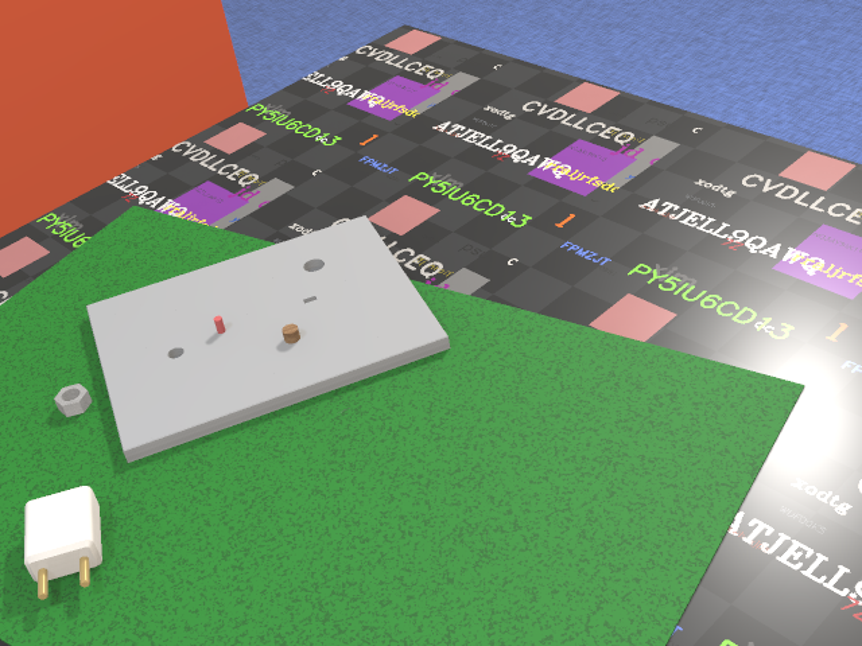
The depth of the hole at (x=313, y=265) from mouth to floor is 0.6 cm.
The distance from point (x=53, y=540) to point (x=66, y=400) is 12.2 cm.
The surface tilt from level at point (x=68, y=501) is 0°.
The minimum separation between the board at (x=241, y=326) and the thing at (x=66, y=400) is 1.0 cm.
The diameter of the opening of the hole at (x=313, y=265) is 1.3 cm.
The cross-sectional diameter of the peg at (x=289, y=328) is 0.9 cm.
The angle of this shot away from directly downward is 52°.
